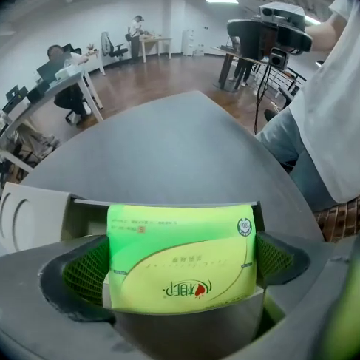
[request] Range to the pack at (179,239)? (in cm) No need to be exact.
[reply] about 8 centimeters
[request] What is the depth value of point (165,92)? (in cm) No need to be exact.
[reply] about 162 centimeters
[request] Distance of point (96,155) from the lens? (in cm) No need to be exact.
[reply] about 18 centimeters
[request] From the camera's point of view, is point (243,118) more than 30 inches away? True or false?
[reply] true
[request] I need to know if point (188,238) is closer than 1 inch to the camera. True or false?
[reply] false
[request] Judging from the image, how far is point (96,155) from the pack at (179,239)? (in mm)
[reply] about 210 millimeters
